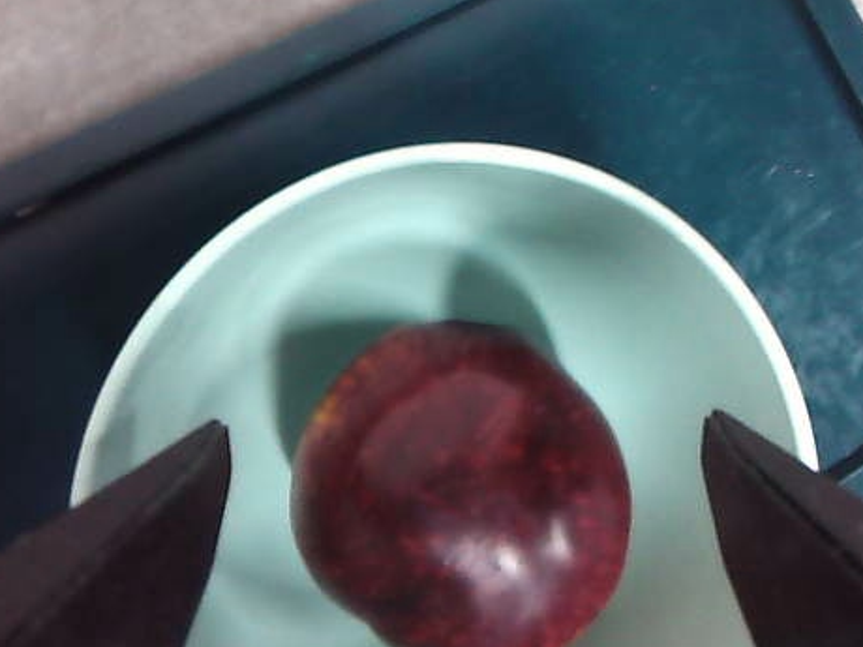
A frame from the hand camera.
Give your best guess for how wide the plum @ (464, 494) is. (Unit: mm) 61 mm
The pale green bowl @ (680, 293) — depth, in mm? 163 mm
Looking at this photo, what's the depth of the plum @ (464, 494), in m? 0.136 m
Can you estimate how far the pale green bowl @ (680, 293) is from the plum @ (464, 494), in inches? 2.3 in
